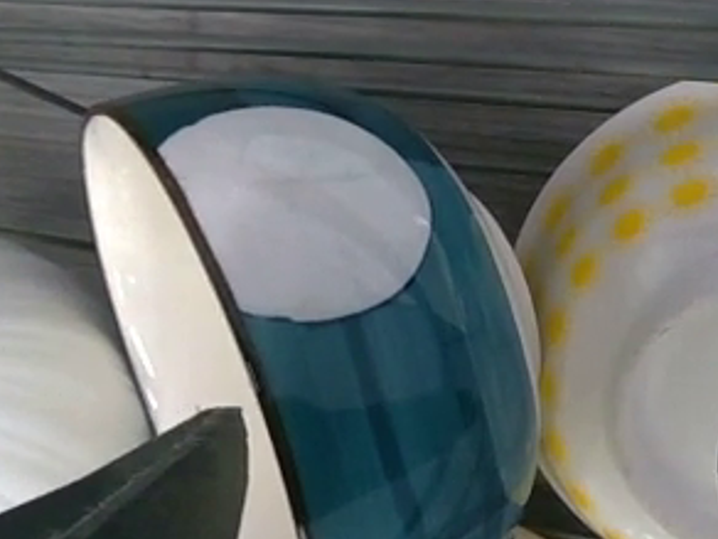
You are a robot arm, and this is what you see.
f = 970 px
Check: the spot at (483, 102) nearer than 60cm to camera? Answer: yep
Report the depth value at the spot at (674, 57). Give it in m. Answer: Roughly 0.228m.
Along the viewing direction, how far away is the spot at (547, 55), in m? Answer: It's about 0.240m away.
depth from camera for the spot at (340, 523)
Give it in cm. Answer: The spot at (340, 523) sits about 13.9cm away.
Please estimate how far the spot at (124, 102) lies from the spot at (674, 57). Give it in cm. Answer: They're about 13.3cm apart.
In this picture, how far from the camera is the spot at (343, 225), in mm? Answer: Roughly 146mm.
